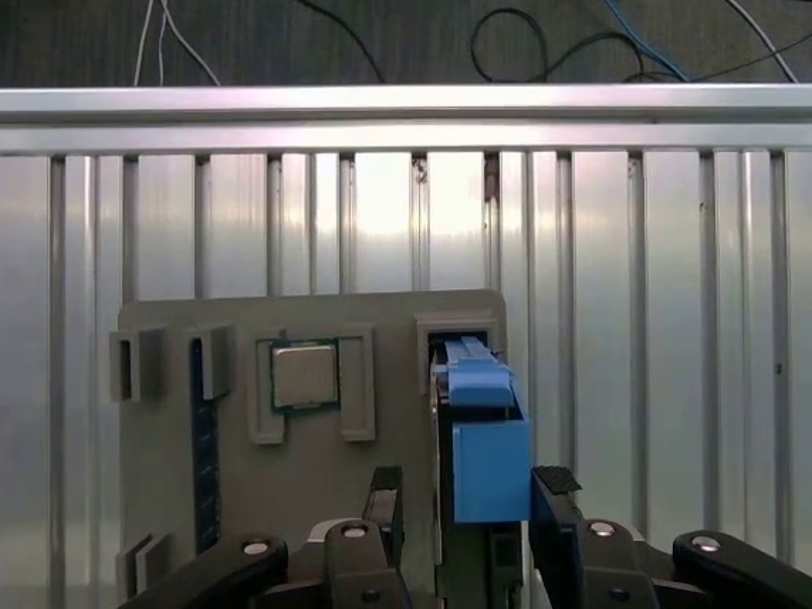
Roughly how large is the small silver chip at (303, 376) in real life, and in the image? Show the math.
Physical span ≈ 3.1 cm
Edge pixels: (273, 377), (335, 375)
Span in the image = √((335 - 273)² + (377 - 375)²) = 62 px
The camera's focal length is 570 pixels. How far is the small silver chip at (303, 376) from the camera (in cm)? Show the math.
Depth = focal length × physical span / span in the image = 570 × 3.1 / 62 = 28.5 cm
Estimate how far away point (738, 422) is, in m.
0.309
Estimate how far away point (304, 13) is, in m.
1.151
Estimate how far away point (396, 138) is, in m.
0.311
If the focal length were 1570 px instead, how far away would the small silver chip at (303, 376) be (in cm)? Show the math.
Depth = focal length × physical span / span in the image = 1570 × 3.1 / 62 = 78.5 cm
